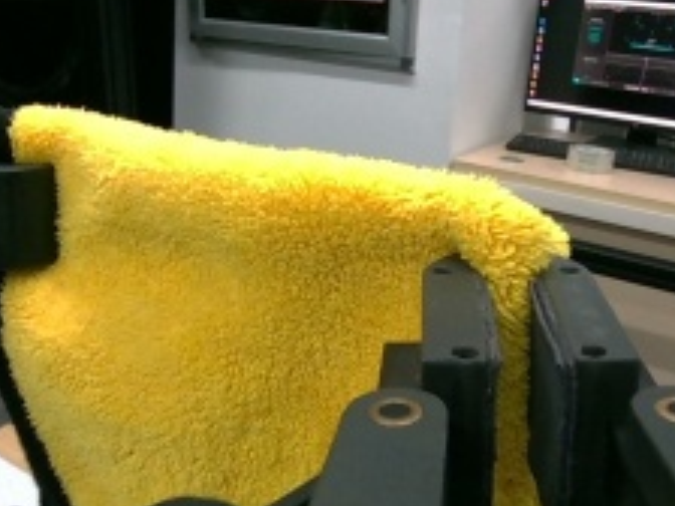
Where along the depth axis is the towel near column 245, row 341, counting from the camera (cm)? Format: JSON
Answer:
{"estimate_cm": 15}
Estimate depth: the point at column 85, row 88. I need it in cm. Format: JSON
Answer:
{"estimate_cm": 153}
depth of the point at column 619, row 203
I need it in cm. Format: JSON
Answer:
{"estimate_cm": 119}
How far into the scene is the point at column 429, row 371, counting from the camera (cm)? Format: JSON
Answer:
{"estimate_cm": 8}
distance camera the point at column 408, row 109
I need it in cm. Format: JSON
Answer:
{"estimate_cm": 140}
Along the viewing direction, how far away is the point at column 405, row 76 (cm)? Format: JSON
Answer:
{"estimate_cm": 139}
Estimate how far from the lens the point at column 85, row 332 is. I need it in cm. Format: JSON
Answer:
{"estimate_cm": 16}
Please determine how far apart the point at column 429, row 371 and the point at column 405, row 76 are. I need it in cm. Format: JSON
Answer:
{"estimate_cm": 137}
